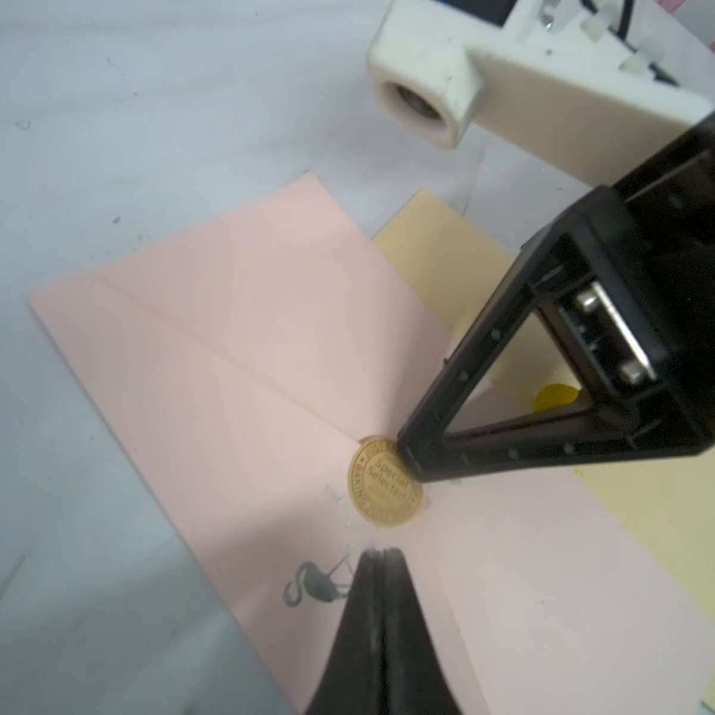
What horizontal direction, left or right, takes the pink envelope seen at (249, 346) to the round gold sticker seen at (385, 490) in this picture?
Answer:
right
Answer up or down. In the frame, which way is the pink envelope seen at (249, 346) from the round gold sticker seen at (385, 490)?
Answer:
up
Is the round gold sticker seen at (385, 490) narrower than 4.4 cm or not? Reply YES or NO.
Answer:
YES
